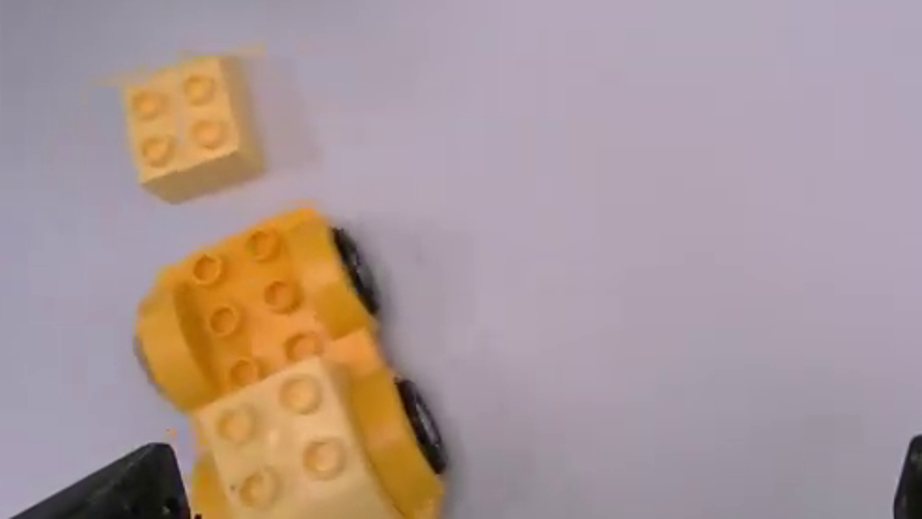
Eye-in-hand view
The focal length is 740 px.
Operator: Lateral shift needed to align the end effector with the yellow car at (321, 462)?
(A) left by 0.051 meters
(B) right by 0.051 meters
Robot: (A) left by 0.051 meters
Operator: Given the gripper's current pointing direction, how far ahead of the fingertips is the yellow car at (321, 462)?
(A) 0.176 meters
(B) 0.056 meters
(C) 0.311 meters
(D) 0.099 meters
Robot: (B) 0.056 meters
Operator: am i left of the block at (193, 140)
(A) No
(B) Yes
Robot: (A) No
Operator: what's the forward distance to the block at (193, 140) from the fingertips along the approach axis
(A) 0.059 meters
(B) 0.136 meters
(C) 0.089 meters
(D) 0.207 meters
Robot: (B) 0.136 meters
